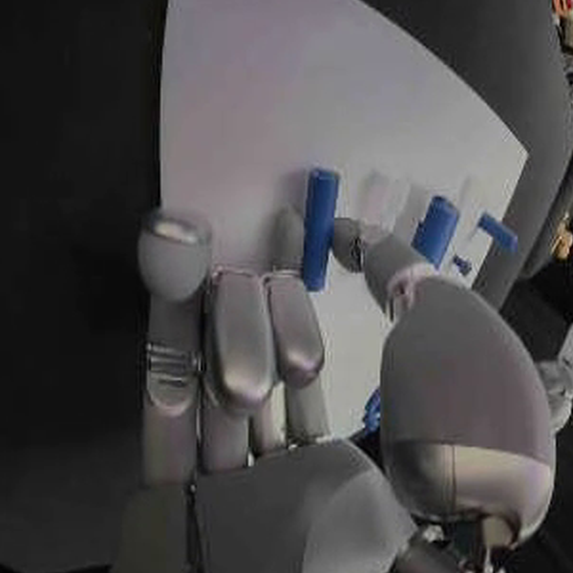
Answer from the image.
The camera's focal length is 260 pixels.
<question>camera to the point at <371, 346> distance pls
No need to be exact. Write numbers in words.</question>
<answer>Twenty-four centimetres.</answer>
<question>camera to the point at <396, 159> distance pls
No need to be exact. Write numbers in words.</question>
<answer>Fourteen centimetres.</answer>
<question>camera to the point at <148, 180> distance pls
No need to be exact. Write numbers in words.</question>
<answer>Nine centimetres.</answer>
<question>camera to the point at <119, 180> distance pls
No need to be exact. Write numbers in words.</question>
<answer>Nine centimetres.</answer>
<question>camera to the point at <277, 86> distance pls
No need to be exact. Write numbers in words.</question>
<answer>Nine centimetres.</answer>
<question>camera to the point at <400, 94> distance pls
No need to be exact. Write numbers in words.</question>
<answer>Eleven centimetres.</answer>
